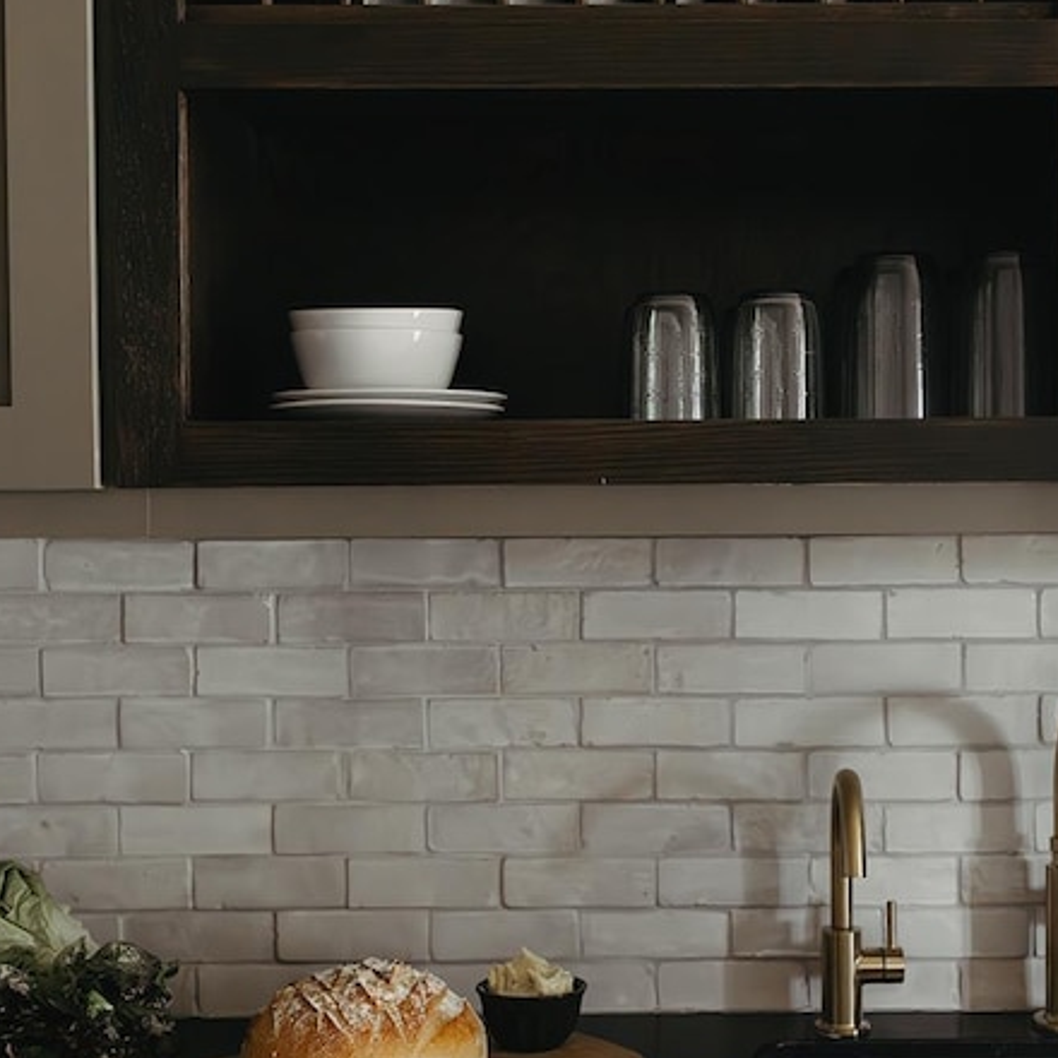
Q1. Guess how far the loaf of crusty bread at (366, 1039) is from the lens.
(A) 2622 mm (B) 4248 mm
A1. (A)

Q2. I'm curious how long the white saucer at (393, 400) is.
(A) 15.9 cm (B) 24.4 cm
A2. (B)

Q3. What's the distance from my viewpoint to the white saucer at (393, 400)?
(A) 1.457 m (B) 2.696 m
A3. (B)

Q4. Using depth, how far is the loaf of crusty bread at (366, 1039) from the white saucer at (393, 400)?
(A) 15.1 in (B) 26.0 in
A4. (B)

